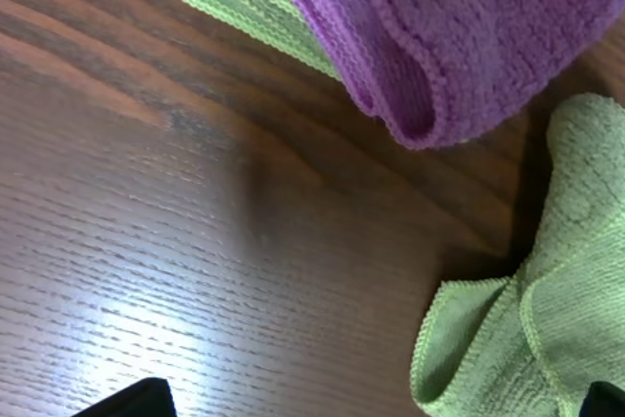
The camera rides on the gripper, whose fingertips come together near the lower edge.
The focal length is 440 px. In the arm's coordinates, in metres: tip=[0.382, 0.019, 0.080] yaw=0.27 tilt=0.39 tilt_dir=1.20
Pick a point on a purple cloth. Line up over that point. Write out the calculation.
Purple cloth: at (443, 62)
Where the gripper would land: (317, 295)
Error right in the image ≈ 0.022 m
Error up in the image ≈ 0.077 m
Image right, in the arm's axes = (cos(yaw), sin(yaw)) = (cos(0.27), sin(0.27)) = (0.964, 0.267)
Image up, in the arm's axes = (-sin(yaw), cos(yaw)) = (-0.267, 0.964)
Move = error right · image right + error up · image up = 0.022 · (0.964, 0.267) + 0.077 · (-0.267, 0.964) = (0.001, 0.080) m
New position = tip + move = (0.382, 0.019) + (0.001, 0.080) = (0.383, 0.099) m
Length of the move = √(0.001² + 0.080²) = 0.080 m
Lined up before the move (within 0.02 m)? 0.080 ≥ 0.02, so no
